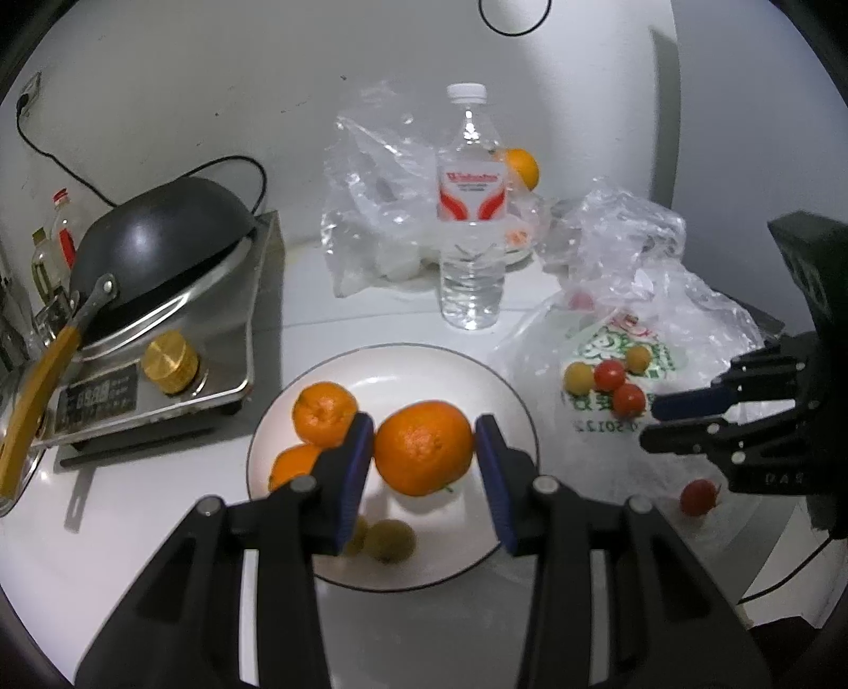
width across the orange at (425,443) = 38 millimeters
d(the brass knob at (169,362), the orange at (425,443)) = 168 millimeters
